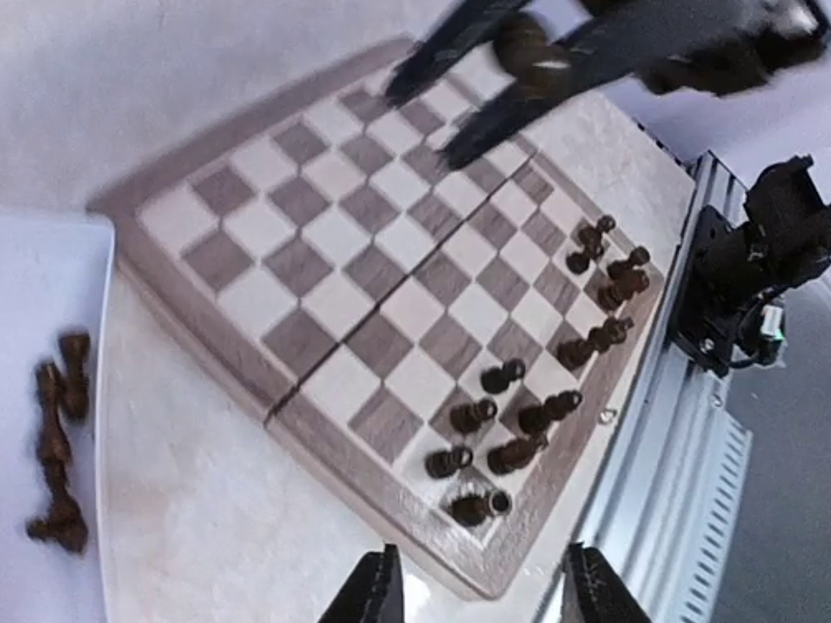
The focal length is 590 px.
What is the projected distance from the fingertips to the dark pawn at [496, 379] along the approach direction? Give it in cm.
Looks like 19.8 cm.
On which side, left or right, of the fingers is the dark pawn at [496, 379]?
Easy: right.
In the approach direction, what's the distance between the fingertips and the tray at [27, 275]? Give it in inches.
Roughly 6.0 in ahead of the tips.
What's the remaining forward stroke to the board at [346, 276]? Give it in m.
The board at [346, 276] is 0.215 m ahead.
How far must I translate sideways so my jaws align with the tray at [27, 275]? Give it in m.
Around 0.227 m left.
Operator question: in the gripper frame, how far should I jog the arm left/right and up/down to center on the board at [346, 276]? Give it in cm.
It's 6.9 cm left and 4.4 cm down.
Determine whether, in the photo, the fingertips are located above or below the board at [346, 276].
The fingertips appear below the board at [346, 276] in the photo.
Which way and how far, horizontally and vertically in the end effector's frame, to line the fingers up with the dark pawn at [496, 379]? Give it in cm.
Shift 1.2 cm right and 9.7 cm down.
